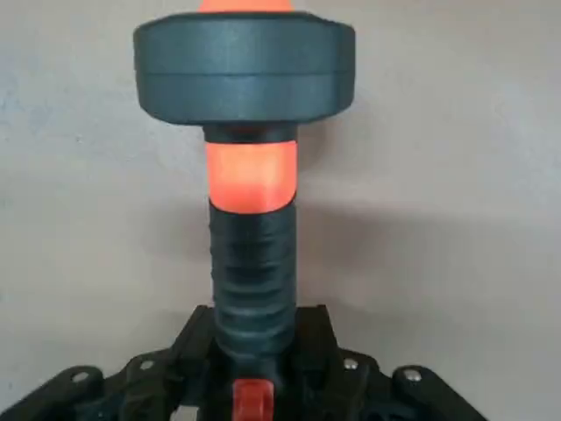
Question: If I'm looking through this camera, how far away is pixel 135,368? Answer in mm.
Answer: 97 millimeters.

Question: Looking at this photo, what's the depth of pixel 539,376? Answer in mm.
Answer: 189 millimeters.

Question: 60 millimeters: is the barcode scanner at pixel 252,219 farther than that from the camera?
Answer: Yes.

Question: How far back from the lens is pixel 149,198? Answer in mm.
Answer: 181 millimeters.

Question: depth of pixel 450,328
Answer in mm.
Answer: 187 millimeters.

